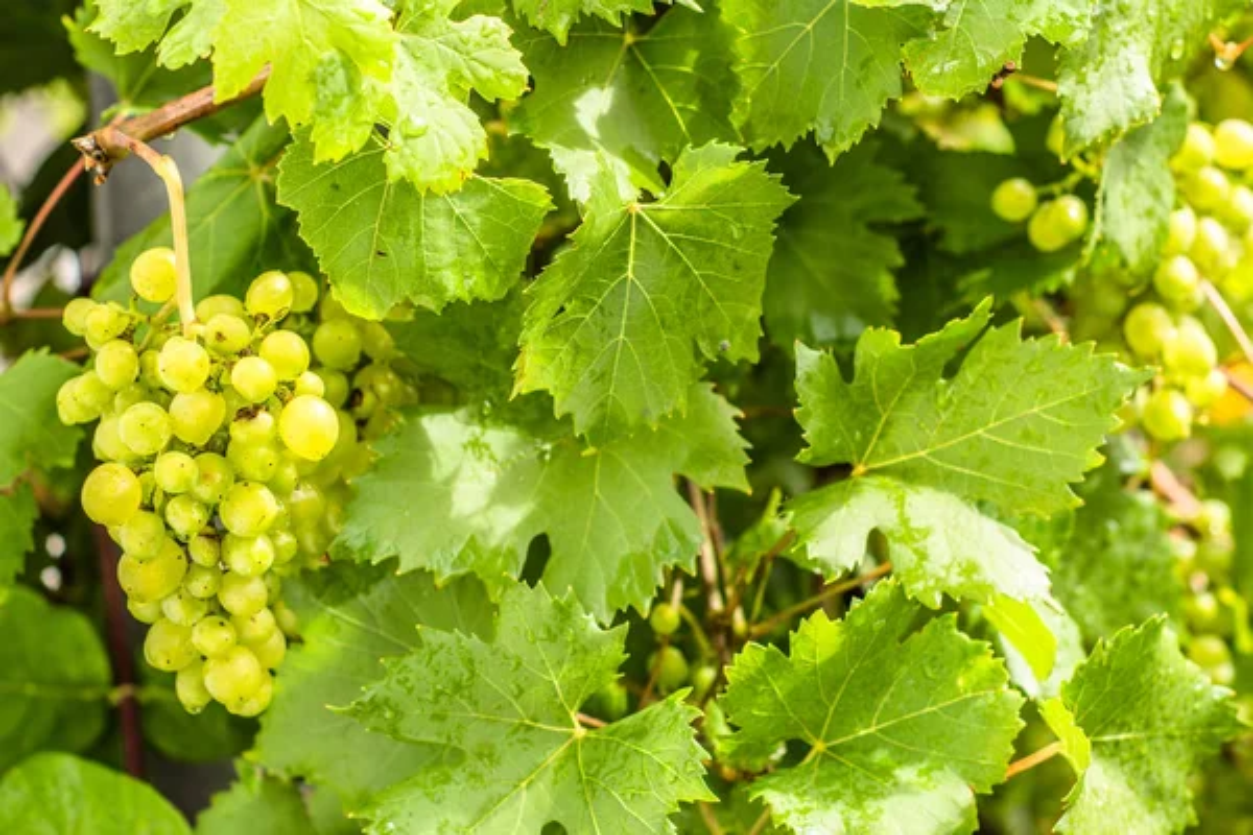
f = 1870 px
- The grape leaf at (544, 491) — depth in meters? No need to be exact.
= 0.70
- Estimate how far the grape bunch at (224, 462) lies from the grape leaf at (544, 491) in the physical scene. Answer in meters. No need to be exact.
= 0.12
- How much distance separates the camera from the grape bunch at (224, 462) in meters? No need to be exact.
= 0.64
